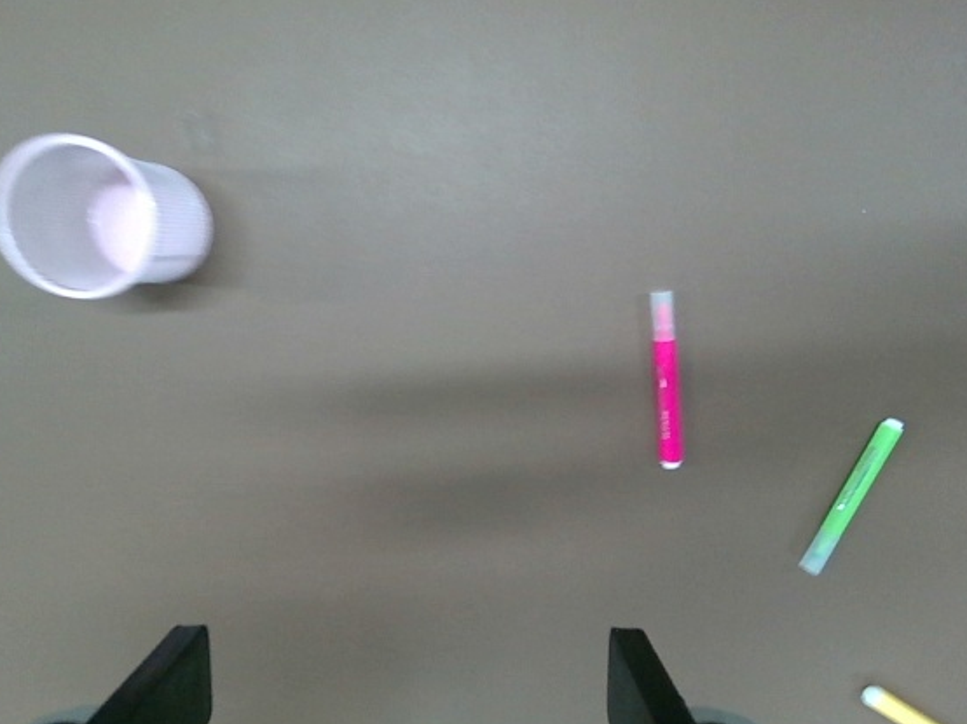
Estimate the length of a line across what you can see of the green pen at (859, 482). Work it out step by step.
True size ≈ 13.4 cm
Endpoints: (807, 571), (896, 419)
Size in pixels = √((896 − 807)² + (571 − 419)²) = 176 px
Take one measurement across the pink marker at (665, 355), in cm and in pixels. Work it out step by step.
True size ≈ 13.1 cm
Endpoints: (662, 291), (672, 467)
Size in pixels = √((672 − 662)² + (467 − 291)²) = 176 px
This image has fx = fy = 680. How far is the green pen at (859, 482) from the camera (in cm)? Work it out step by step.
Depth = focal length × true size / size in pixels = 680 × 13.4 / 176 = 51.8 cm
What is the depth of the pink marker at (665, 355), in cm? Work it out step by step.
Depth = focal length × true size / size in pixels = 680 × 13.1 / 176 = 50.6 cm
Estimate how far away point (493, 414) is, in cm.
50.2
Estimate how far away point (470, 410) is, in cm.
50.1
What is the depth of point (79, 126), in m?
0.46
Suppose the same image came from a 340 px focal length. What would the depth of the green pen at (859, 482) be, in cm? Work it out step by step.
Depth = focal length × true size / size in pixels = 340 × 13.4 / 176 = 25.9 cm
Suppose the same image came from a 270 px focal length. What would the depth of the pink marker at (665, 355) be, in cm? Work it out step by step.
Depth = focal length × true size / size in pixels = 270 × 13.1 / 176 = 20.1 cm
